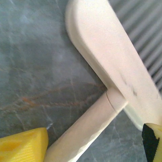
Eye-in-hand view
Question: From the wrist camera view, how far is the brush at (x=114, y=67) from the fingertips?
A: 1.2 centimeters
B: 3.0 centimeters
C: 4.8 centimeters
D: 1.9 centimeters
Answer: C

